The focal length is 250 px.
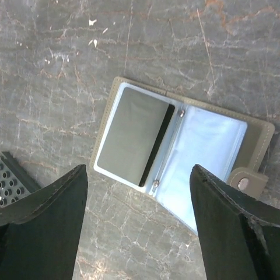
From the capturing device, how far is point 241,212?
0.08 m

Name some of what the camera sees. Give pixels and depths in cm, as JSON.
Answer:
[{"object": "grey card", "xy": [131, 135], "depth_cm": 24.6}]

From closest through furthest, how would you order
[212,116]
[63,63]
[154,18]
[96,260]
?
[212,116] < [154,18] < [96,260] < [63,63]

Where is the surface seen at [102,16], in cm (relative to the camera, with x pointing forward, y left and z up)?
(28.2, 4.2, 13.8)

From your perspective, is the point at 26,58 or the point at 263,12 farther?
the point at 26,58

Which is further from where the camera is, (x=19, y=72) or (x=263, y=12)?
(x=19, y=72)

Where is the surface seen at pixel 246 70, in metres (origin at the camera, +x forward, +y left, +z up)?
(0.216, -0.092, 0.059)

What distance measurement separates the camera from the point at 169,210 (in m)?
0.23

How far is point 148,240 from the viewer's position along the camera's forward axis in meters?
0.26

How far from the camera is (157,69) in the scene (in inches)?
9.93

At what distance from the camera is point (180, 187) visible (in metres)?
0.22

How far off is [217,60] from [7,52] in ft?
0.95

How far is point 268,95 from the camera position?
0.21 m

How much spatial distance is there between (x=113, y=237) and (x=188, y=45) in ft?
0.70

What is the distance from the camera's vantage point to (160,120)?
23.6 centimetres

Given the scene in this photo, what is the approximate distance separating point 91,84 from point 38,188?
0.15 meters

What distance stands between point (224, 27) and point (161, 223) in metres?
0.19

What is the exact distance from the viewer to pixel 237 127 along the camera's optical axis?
0.19 meters
